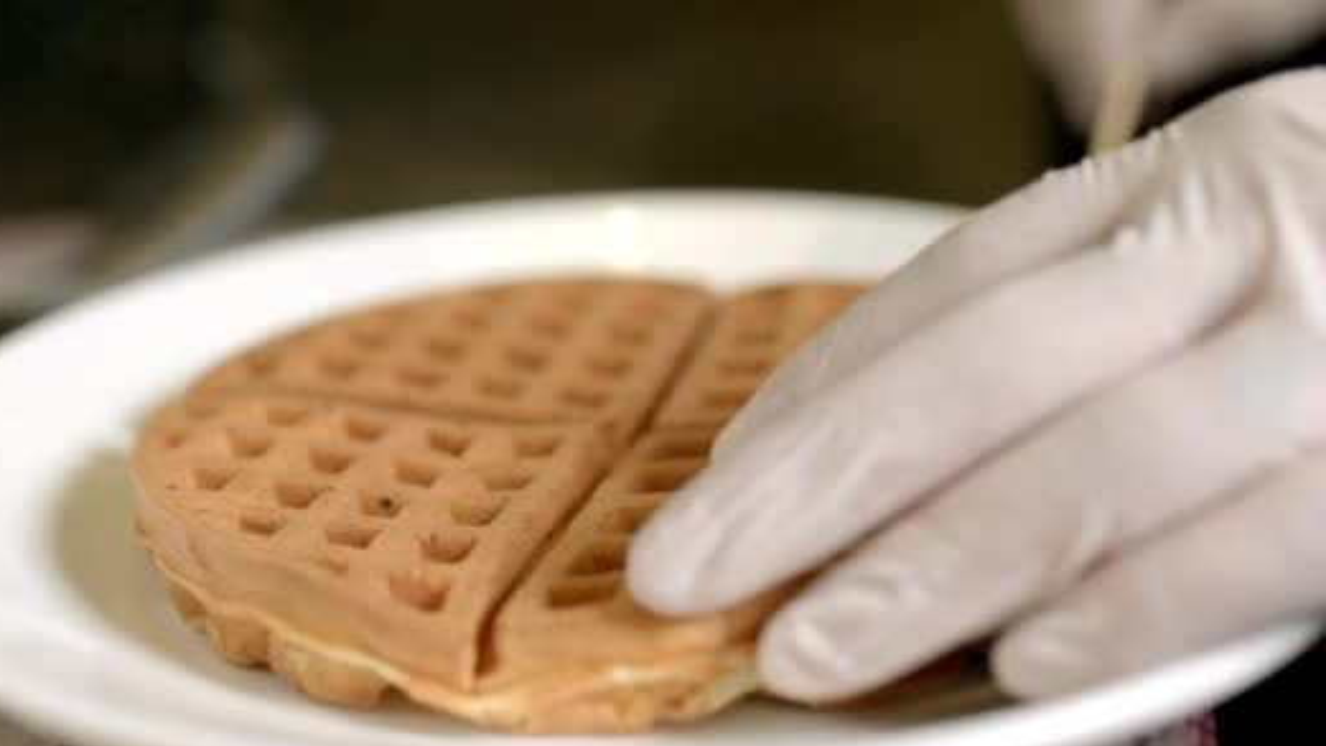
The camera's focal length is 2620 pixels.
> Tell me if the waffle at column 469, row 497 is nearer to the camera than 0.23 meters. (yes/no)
No
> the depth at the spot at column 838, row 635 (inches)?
16.8 inches
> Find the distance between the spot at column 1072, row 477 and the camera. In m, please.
0.426 meters
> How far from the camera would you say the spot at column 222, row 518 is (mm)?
479 millimeters
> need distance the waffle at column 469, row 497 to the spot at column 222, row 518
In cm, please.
4.8 centimeters
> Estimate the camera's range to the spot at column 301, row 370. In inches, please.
22.5 inches
